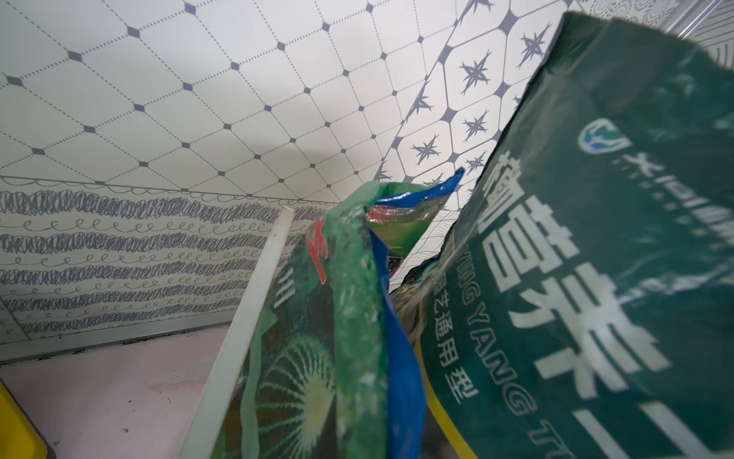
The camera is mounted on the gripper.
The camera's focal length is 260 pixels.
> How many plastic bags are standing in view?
Two bags
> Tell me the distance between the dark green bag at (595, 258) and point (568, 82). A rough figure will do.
Looks like 3 inches.
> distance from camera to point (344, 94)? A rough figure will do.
Estimated at 11 inches.
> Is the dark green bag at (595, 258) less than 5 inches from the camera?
Yes.
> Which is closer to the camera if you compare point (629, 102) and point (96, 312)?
I'd say point (629, 102).
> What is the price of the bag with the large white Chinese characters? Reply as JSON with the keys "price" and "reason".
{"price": null, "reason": "The photo doesn't show a price, so it can't be told."}
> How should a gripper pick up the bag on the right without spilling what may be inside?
Grip its top edge firmly and keep it upright
